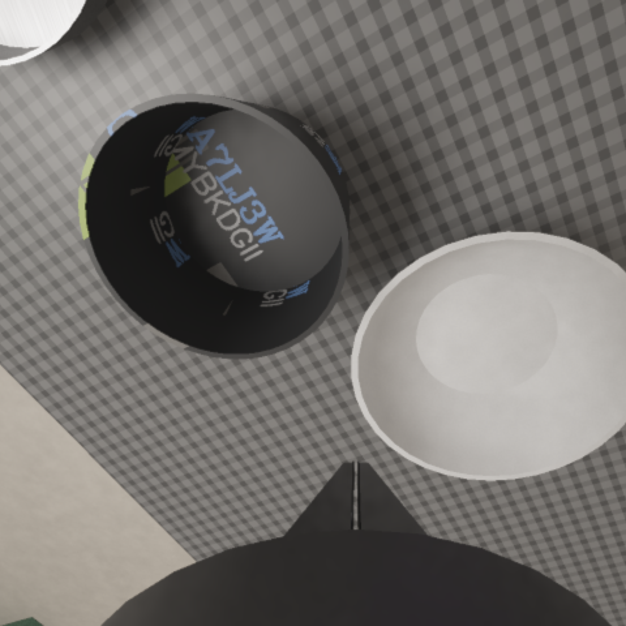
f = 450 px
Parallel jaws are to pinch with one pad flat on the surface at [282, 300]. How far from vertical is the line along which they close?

84°

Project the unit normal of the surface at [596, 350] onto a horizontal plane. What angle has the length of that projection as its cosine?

42°

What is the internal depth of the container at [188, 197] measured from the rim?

0.050 m

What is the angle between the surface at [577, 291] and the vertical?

47°

